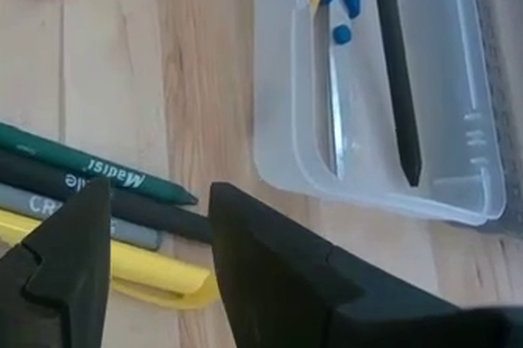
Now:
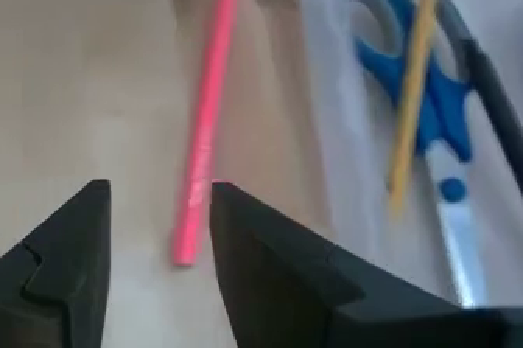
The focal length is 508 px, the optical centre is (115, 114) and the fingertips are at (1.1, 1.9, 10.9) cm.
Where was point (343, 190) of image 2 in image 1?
[272, 10]
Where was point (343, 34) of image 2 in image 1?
out of view
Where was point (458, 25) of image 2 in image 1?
out of view
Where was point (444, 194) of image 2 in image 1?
[335, 38]
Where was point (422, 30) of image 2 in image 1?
out of view
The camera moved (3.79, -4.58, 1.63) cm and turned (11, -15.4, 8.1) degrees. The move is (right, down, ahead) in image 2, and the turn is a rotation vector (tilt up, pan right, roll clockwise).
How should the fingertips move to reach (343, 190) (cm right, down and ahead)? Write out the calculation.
Match in image 1: (272, 10)
Lens distortion: small
Corrected for the turn = (272, 10) rotated by (-11, 15.4, -8.1) degrees = (421, 69)
Parallax in y = 69 − 190 = -121 px
Pixels from centre = 69 − 114 = -45 px
Depth = (focal length × move down − pixels from centre × move ahead) ÷ parallax = (508 × (-4.58) − (-45) × 1.63) ÷ (-121) = (-2326.64 − (-73.35)) ÷ (-121) = -2253.29 ÷ (-121) = 18.6 cm
Right of the camera = (x − centre x) × depth ÷ focal length = (343 − 115) × 18.6 ÷ 508 = 8.3 cm
Down from the camera = (y − centre y) × depth ÷ focal length = (190 − 114) × 18.6 ÷ 508 = 2.8 cm
Offset = (right, down, depth) − fingertips = (8.3, 2.8, 18.6) − (1.1, 1.9, 10.9) = (7.2, 0.9, 7.7) cm
If I closed now, would that point be between the fingertips? no
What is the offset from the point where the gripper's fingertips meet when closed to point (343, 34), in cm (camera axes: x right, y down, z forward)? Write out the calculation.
Match in image 1: out of view, so can't triangulate
Estimated depth ≈ 19.8 cm
Right of the camera = (x − centre x) × depth ÷ focal length = (343 − 115) × 19.8 ÷ 508 = 8.9 cm
Down from the camera = (y − centre y) × depth ÷ focal length = (34 − 114) × 19.8 ÷ 508 = -3.1 cm
Offset = (right, down, depth) − fingertips = (8.9, -3.1, 19.8) − (1.1, 1.9, 10.9) = (7.8, -5.0, 8.9) cm
If I closed now, would that point be between the fingertips? no
